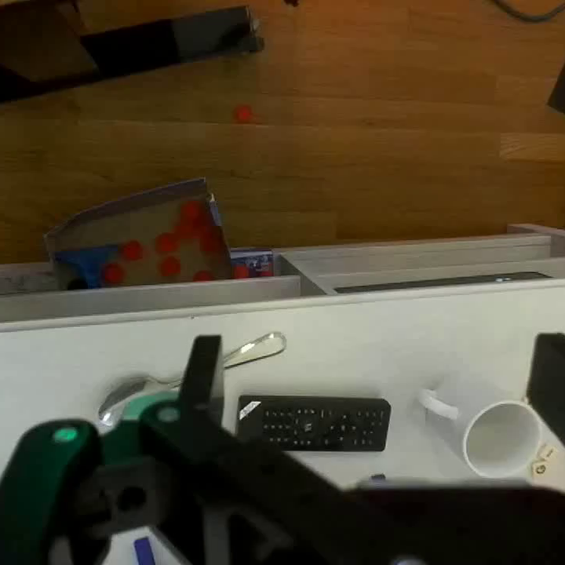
1. distance from camera to the black remote at x=301, y=422?
a: 26.7 centimeters
b: 58.3 centimeters
c: 12.2 centimeters
d: 127.3 centimeters
b: 58.3 centimeters
2. What would a ruler say the black remote at x=301, y=422 is, lengthwise?
a: 9.4 centimeters
b: 26.6 centimeters
c: 15.8 centimeters
d: 5.6 centimeters
c: 15.8 centimeters
